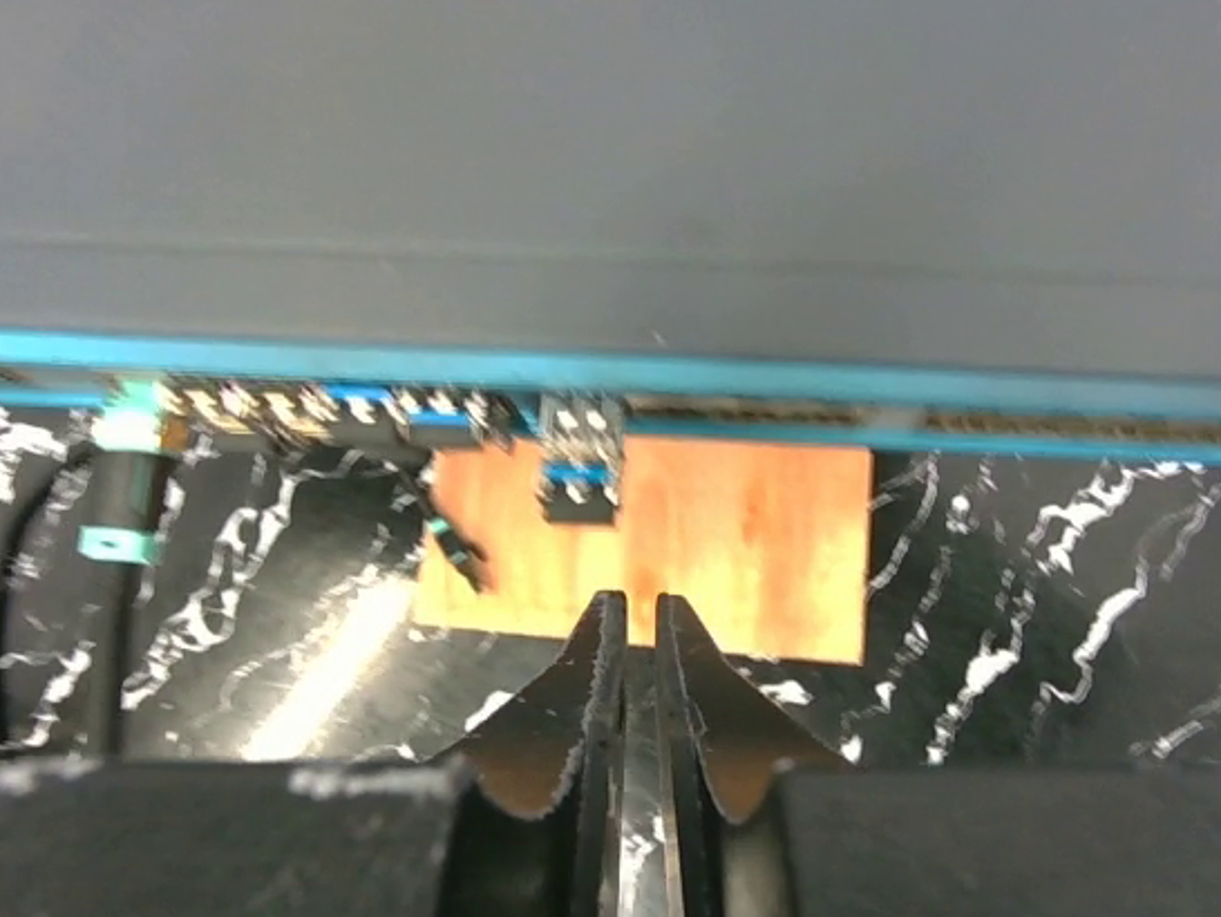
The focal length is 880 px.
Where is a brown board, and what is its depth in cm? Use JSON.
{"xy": [754, 531], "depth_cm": 44.0}
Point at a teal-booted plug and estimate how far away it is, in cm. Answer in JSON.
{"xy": [137, 437], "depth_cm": 16.4}
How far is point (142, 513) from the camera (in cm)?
16.3
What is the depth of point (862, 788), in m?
0.040
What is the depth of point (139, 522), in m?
0.163
